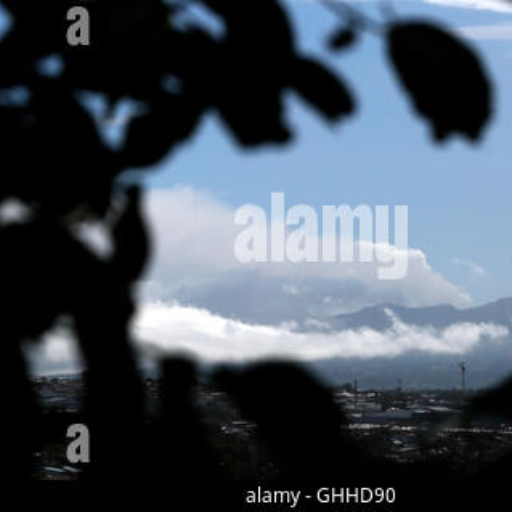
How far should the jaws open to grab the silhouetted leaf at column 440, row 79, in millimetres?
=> Somewhere near 42 millimetres.
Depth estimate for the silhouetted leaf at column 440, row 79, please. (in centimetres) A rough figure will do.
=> Roughly 73 centimetres from the viewpoint.
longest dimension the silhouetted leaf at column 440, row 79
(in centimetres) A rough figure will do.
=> I'd put the silhouetted leaf at column 440, row 79 at 8 centimetres.
